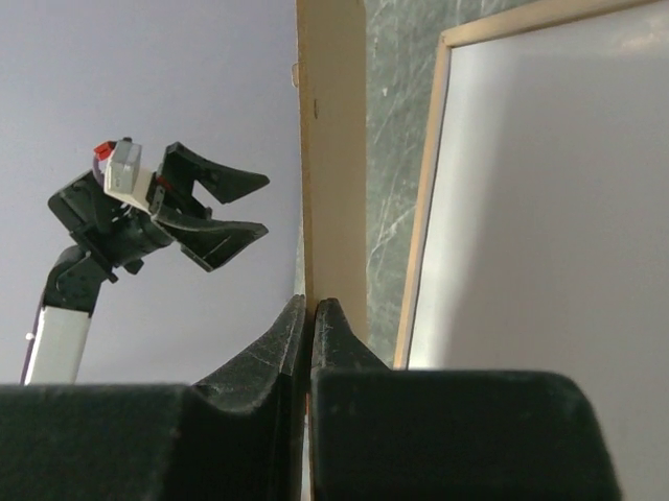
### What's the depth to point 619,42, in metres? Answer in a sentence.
Point 619,42 has a depth from the camera of 0.297 metres.

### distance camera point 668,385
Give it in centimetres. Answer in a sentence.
Point 668,385 lies at roughly 26.8 centimetres from the camera.

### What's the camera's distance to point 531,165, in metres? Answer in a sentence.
The distance between the lens and point 531,165 is 0.368 metres.

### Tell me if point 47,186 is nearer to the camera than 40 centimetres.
No.

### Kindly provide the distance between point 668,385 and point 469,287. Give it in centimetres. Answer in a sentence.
The 3D distance between point 668,385 and point 469,287 comes to 18.8 centimetres.

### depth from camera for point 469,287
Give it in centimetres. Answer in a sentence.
The range from the camera to point 469,287 is 43.7 centimetres.

